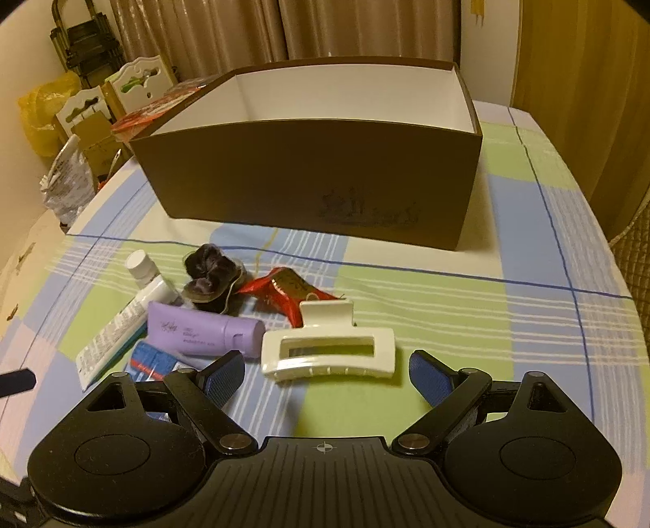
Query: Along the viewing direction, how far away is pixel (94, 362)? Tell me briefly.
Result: Somewhere near 215mm.
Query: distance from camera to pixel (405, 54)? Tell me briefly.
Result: It's about 1057mm away.
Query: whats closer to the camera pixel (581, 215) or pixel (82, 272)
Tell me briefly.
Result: Going with pixel (581, 215).
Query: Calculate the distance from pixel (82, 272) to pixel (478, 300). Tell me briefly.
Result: I'd say 461mm.
